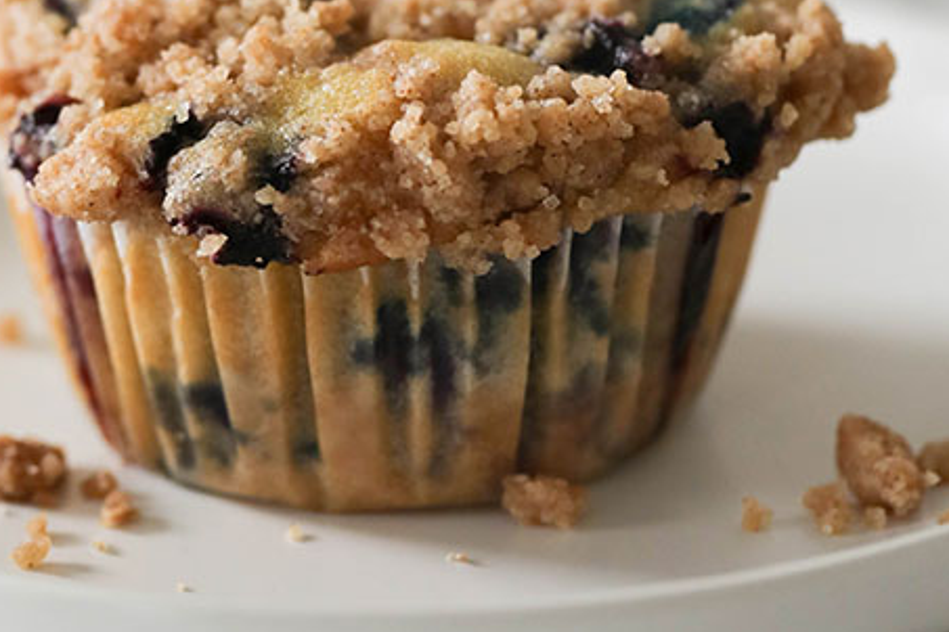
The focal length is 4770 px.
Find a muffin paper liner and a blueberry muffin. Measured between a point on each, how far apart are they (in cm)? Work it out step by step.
Muffin paper liner: at (384, 352), depth ~ 40.6 cm
Blueberry muffin: at (396, 155), depth ~ 39.6 cm
Gap in the image plane ~ 1.8 cm
Depth gap = 40.6 - 39.6 = 1.0 cm
Total distance = sqrt(gap in the image plane**2 + depth gap**2) = sqrt(1.8**2 + 1.0**2) = 2.1 cm
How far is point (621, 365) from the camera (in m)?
0.41
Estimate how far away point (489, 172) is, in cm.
39.7
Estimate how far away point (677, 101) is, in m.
0.41
